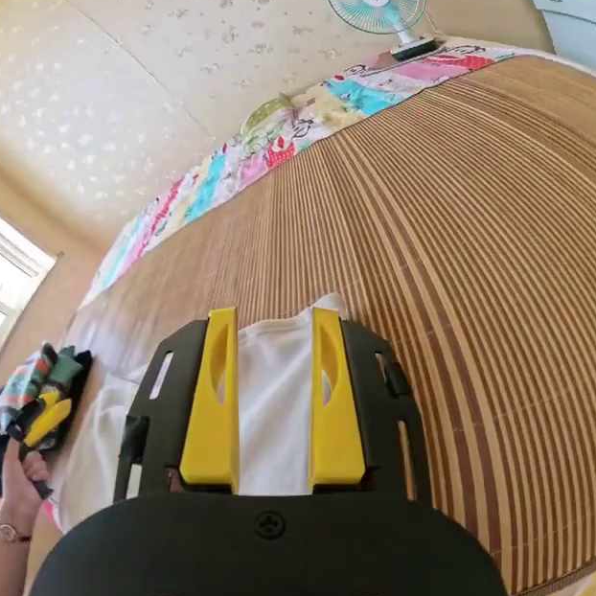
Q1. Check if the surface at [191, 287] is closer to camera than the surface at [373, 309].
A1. No

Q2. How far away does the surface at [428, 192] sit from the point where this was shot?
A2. 15.9 inches

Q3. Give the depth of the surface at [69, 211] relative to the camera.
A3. 72.2 inches

